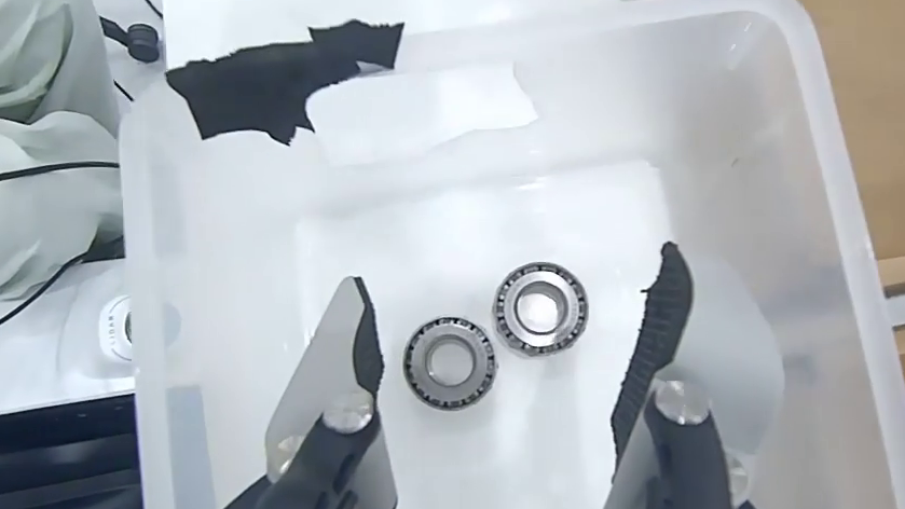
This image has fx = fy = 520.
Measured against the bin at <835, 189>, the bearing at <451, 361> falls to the left in the image.
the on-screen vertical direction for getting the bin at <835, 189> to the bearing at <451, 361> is down
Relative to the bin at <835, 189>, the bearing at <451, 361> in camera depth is farther.
